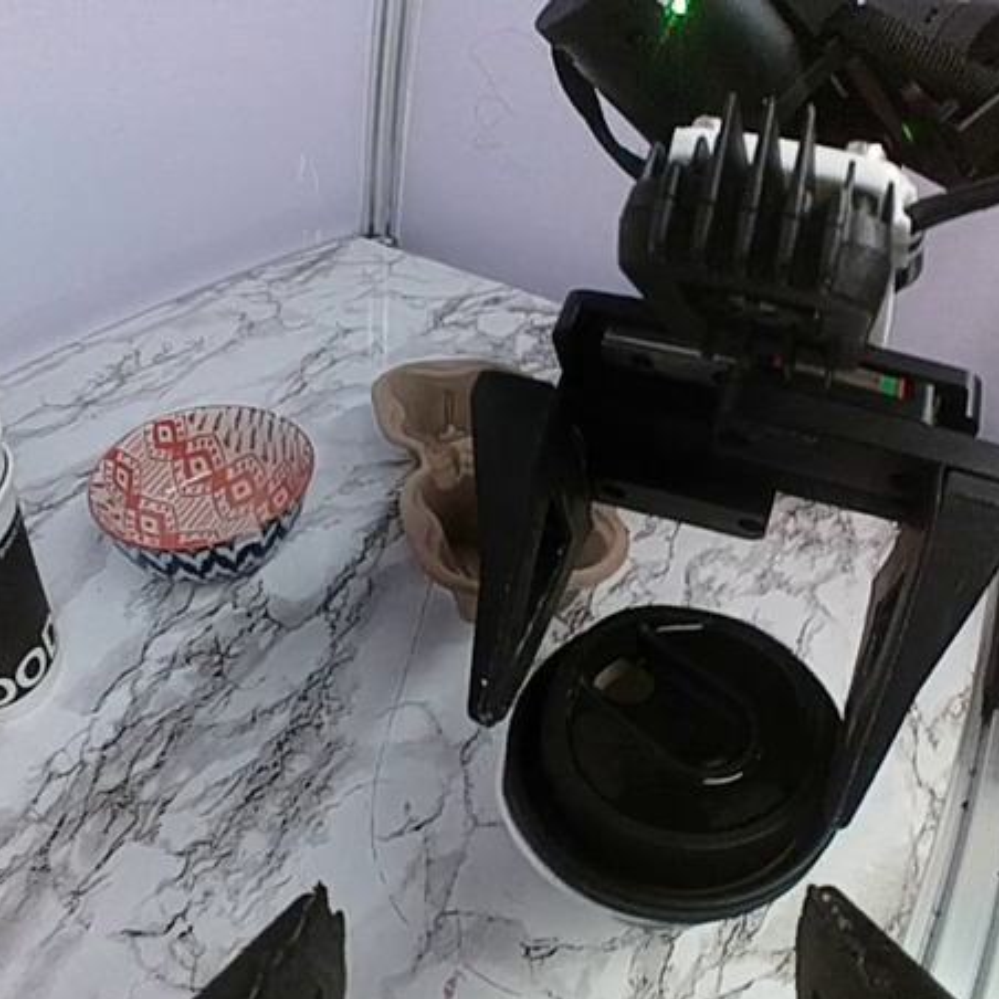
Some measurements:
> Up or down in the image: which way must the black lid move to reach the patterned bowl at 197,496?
Up
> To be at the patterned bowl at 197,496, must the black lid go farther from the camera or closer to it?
Farther
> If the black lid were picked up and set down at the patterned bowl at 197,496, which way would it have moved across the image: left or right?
Left
